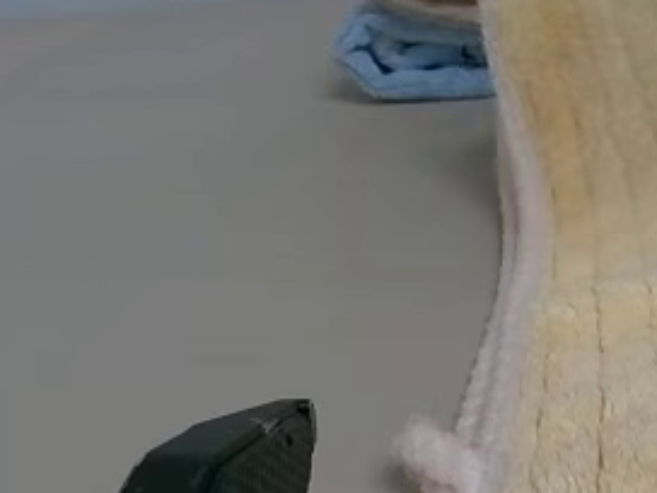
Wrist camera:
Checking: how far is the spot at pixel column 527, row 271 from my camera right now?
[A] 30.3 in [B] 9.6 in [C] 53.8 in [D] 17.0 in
[B] 9.6 in
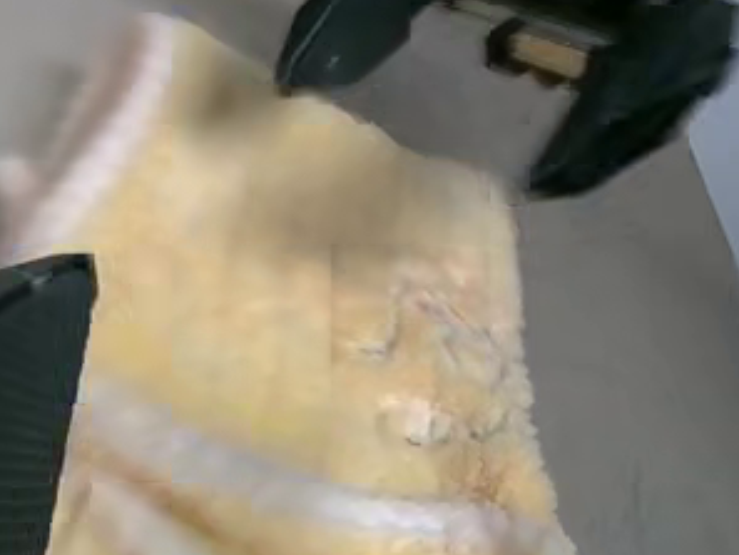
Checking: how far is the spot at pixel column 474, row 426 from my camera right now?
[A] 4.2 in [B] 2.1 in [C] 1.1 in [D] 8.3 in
[D] 8.3 in
